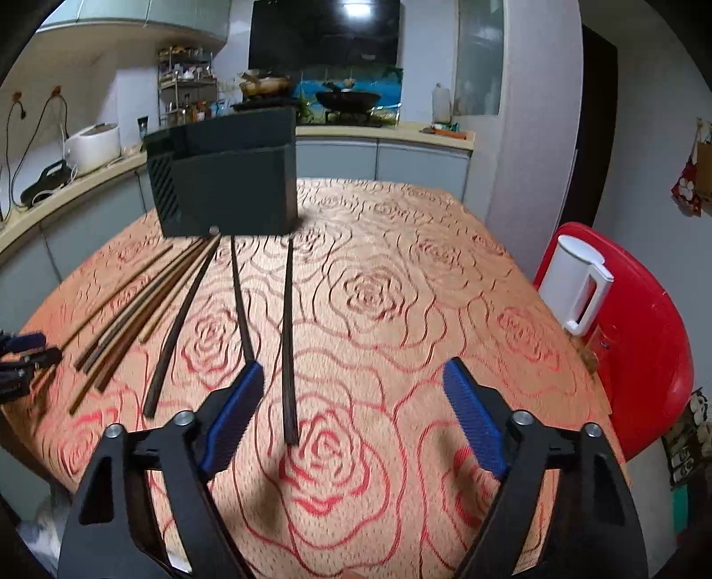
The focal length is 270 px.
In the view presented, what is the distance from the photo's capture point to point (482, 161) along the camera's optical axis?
2.749ft

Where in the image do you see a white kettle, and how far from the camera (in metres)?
(578,285), 0.445 metres

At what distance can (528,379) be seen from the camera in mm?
170

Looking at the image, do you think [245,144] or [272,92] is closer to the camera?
[245,144]

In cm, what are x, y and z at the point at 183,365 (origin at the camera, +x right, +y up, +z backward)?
(-12.4, -5.3, -16.7)

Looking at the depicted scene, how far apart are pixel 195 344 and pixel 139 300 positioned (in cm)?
10.6

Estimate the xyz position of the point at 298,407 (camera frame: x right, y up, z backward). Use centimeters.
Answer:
(-3.3, -6.9, -15.3)

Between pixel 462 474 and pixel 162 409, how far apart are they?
0.188 meters

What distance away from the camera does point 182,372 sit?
6.39 inches

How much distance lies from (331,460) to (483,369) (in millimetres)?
123

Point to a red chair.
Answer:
(636, 338)

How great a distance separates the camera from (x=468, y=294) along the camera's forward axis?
254 millimetres

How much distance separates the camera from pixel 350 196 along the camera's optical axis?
47.8cm

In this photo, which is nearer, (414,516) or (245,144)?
(414,516)

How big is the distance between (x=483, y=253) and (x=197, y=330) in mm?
335

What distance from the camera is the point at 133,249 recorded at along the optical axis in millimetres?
309

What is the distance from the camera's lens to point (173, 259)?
28.1 cm

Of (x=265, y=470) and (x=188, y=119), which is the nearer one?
(x=265, y=470)

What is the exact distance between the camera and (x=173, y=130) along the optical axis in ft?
0.821

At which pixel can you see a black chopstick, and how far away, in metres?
(288,338), 0.195 metres
